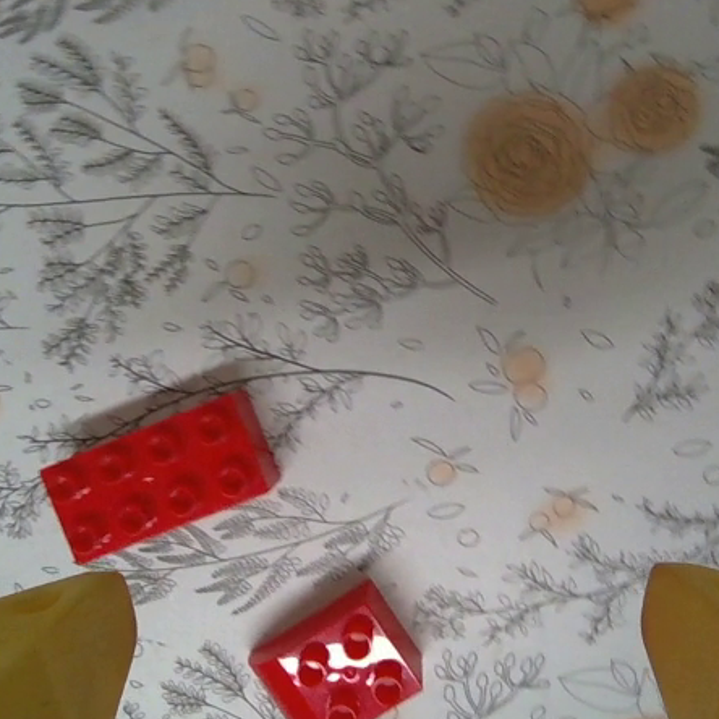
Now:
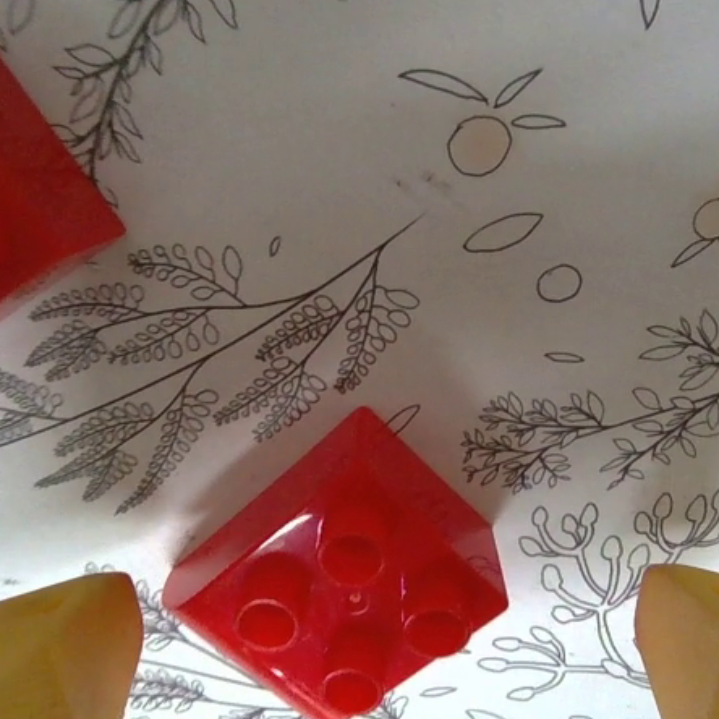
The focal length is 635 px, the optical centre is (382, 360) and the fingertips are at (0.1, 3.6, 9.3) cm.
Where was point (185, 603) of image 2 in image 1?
[264, 663]
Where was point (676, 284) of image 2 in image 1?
[520, 547]
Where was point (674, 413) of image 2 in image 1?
[517, 611]
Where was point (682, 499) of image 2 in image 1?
[519, 658]
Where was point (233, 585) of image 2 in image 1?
[295, 655]
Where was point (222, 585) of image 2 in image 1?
[289, 654]
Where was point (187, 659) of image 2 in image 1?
[241, 711]
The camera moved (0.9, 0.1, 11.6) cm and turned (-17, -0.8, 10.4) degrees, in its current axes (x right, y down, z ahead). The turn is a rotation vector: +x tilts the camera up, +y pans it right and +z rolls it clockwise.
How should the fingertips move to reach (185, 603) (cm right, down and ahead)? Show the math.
Match in image 1: (264, 663)
Lens distortion: small
Corrected for the turn = (264, 663) rotated by (17, 0.8, -10.4) degrees = (319, 469)
Shift in x = 319 - 185 = 134 px
Pixels from centre = 319 - 382 = -63 px
Depth = (focal length * move right - pixels from centre * move ahead) / shift = (635 * 0.9 - (-63) * 11.6) / 134 = (571.5 - (-730.8)) / 134 = 1302.3 / 134 = 9.7 cm
Right of the camera = (x - centre x) * depth / focal length = (185 - 382) * 9.7 / 635 = -3.0 cm
Down from the camera = (y - centre y) * depth / focal length = (603 - 360) * 9.7 / 635 = 3.7 cm
From the fingertips = (right, down, depth) - fingertips = (-3.0, 3.7, 9.7) - (0.1, 3.6, 9.3) = (-3.1, 0.1, 0.4) cm
Between the fingers? maybe
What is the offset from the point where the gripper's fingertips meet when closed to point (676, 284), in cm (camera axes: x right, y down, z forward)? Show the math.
Match in image 1: (520, 547)
Lens distortion: small
Corrected for the turn = (520, 547) rotated by (17, 0.8, -10.4) degrees = (538, 327)
Shift in x = 538 - 676 = -138 px
Pixels from centre = 538 - 382 = 156 px
Depth = (focal length * move right - pixels from centre * move ahead) / shift = (635 * 0.9 - 156 * 11.6) / (-138) = (571.5 - 1809.6) / (-138) = -1238.1 / (-138) = 9.0 cm
Right of the camera = (x - centre x) * depth / focal length = (676 - 382) * 9.0 / 635 = 4.2 cm
Down from the camera = (y - centre y) * depth / focal length = (284 - 360) * 9.0 / 635 = -1.1 cm
From the fingertips = (right, down, depth) - fingertips = (4.2, -1.1, 9.0) - (0.1, 3.6, 9.3) = (4.1, -4.7, -0.3) cm
Between the fingers? no
